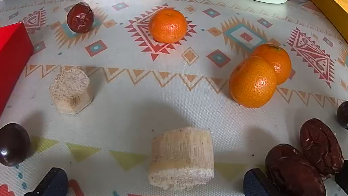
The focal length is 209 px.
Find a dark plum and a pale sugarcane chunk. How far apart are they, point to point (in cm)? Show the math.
Dark plum: pixel (10, 144), depth: about 10.4 cm
Pale sugarcane chunk: pixel (181, 163), depth: about 9.0 cm
Gap across the image: about 10.1 cm
Depth gap = 10.4 - 9.0 = 1.4 cm
Distance = sqrt(gap across the image^2 + depth gap^2) = sqrt(10.1^2 + 1.4^2) = 10.2 cm
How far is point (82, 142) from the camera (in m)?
0.129
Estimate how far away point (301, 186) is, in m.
0.085
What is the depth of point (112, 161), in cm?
12.2
